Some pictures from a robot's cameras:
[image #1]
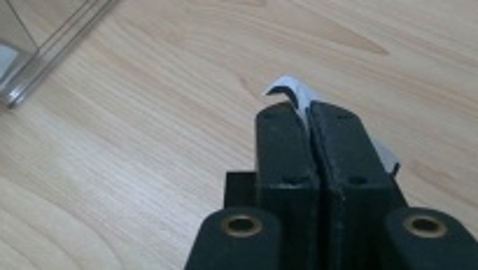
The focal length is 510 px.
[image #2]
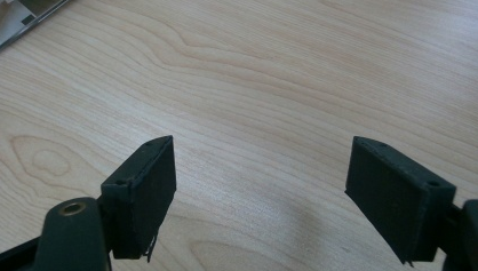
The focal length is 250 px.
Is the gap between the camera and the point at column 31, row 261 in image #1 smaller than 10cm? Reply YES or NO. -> NO
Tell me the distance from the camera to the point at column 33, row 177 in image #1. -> 23.6cm
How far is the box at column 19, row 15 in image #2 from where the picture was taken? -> 18.8cm
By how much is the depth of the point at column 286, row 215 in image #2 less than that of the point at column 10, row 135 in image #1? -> 11.6cm
